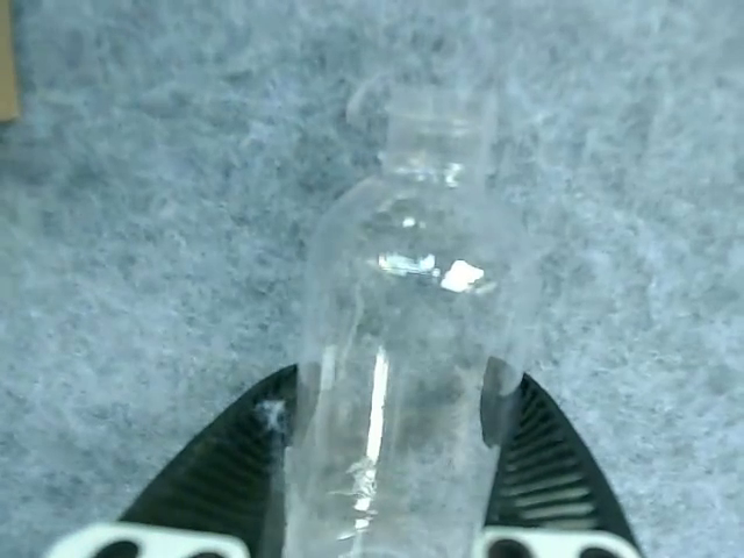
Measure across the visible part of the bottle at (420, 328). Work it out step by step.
Actual span ≈ 5.1 cm
Opposite edges: (304, 316), (531, 341)
Span in the image = √((531 - 304)² + (341 - 316)²) = 228 px
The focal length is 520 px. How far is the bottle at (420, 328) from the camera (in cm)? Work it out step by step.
Depth = focal length × actual span / span in the image = 520 × 5.1 / 228 = 11.6 cm
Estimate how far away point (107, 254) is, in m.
0.116
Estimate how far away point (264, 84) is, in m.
0.100
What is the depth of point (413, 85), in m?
0.099
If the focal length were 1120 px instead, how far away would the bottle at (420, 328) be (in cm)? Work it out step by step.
Depth = focal length × actual span / span in the image = 1120 × 5.1 / 228 = 25.1 cm
